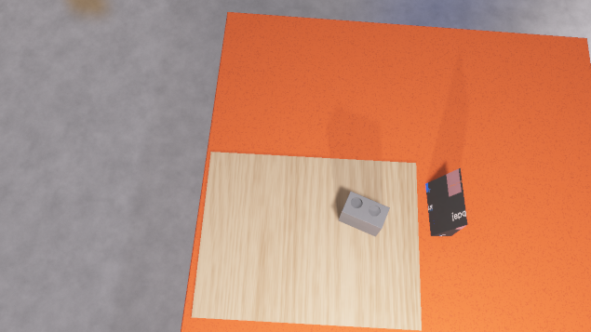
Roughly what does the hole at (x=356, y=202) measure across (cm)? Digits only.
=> 1.9
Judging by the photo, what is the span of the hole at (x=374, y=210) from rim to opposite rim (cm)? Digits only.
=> 1.9
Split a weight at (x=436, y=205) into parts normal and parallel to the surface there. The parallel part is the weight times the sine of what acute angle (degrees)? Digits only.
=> 67
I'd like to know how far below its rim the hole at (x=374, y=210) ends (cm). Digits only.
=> 0.4
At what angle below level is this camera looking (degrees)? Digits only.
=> 70
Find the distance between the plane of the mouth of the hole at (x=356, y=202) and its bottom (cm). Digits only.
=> 0.6
